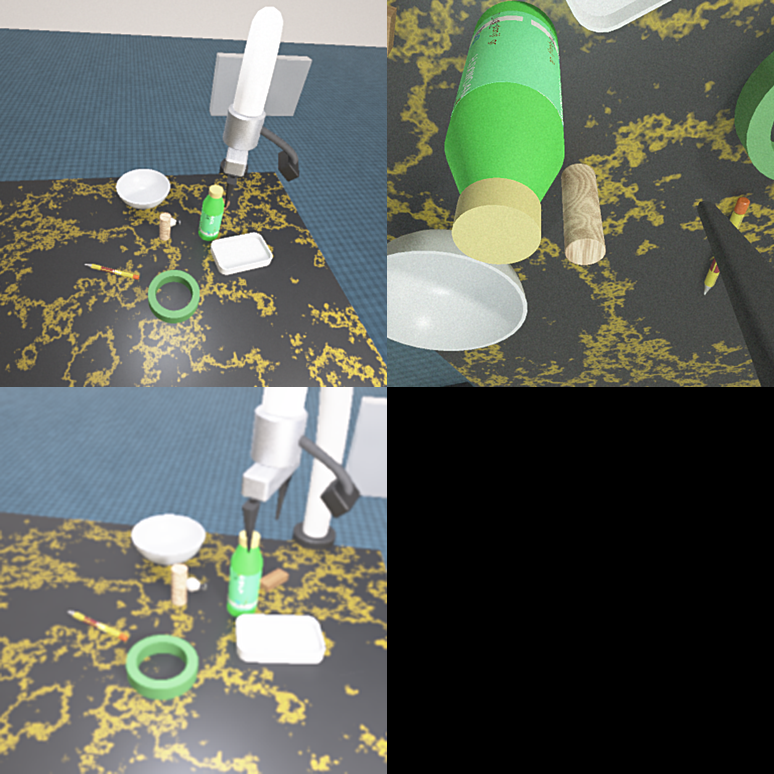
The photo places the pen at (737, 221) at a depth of 36.2 cm.
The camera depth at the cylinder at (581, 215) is 28.4 cm.
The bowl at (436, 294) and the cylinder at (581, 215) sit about 19.6 cm from each other.
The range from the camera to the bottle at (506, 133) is 16.0 cm.
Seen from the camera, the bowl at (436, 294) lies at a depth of 40.3 cm.
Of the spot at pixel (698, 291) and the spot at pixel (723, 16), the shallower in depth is the spot at pixel (723, 16).
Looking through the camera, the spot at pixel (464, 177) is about 15.7 cm away.
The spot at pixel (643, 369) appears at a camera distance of 54.9 cm.
